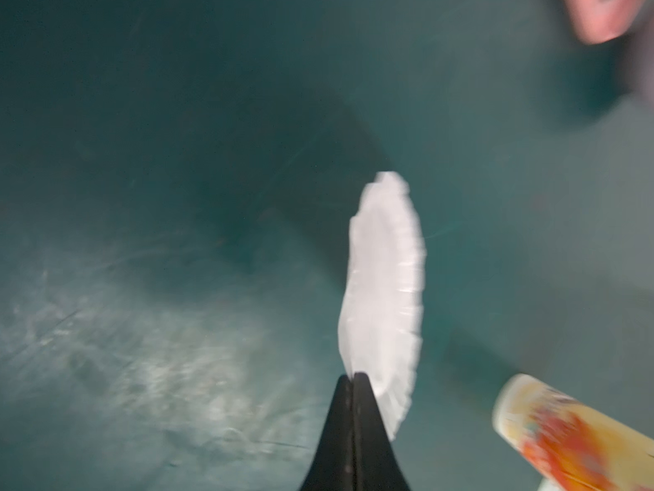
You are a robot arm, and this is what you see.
Need depth of the surface at [28, 342] from the camera. Depth: 11.7 cm.
Please tell me the depth of the surface at [102, 467] as seen from the camera. Estimated at 13.3 cm.
Which is farther from the spot the photo was taken from, the surface at [455, 135] or the surface at [523, 205]? I'd go with the surface at [523, 205].
